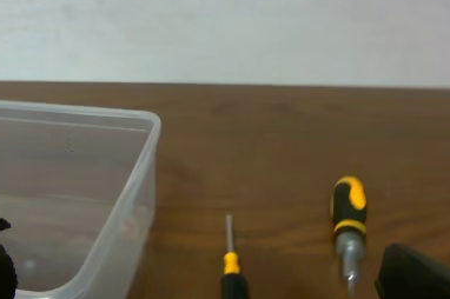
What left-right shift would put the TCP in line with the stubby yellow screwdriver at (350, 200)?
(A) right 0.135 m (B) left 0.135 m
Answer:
A
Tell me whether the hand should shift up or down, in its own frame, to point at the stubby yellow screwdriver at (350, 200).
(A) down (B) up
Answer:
A
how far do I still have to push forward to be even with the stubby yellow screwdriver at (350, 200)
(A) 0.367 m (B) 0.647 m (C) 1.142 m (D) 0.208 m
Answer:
D
